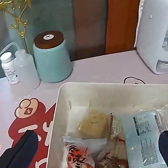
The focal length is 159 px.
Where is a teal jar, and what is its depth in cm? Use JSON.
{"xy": [51, 58], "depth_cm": 41.9}
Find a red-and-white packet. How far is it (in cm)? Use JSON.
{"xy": [79, 161], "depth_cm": 27.3}
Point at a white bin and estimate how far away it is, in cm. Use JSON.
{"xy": [123, 85], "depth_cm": 36.6}
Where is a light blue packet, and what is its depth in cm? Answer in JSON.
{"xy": [143, 143], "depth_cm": 29.6}
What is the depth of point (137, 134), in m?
0.31
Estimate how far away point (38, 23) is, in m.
0.46
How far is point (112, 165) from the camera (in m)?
0.29
